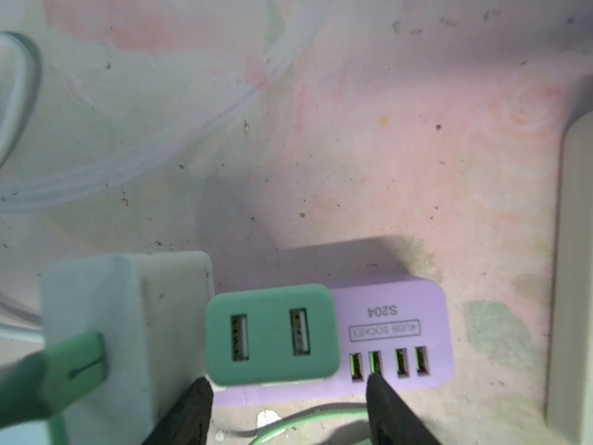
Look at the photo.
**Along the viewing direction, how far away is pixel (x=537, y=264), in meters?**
0.148m

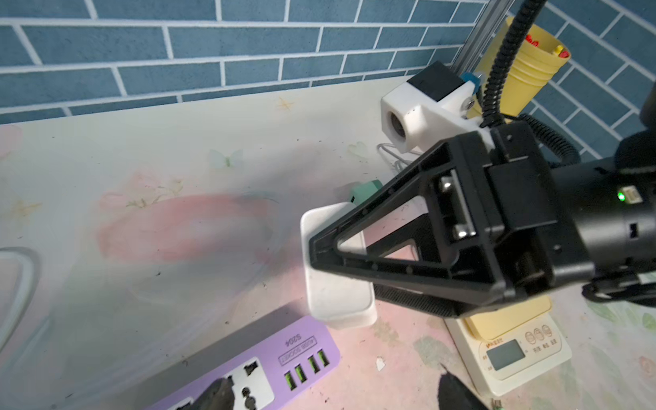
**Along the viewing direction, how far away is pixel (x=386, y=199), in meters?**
0.132m

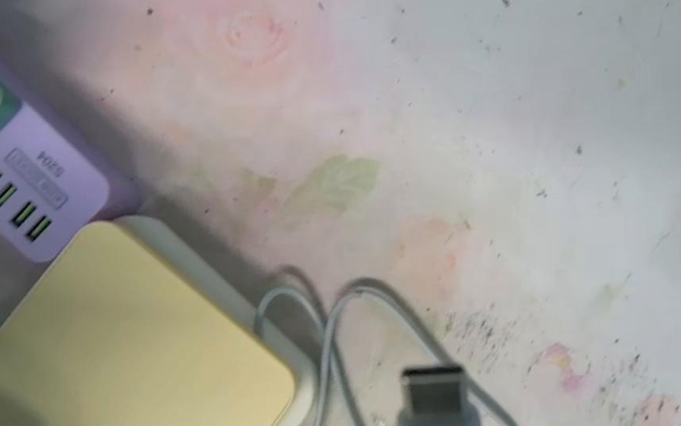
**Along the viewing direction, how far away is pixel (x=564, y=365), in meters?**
0.286m

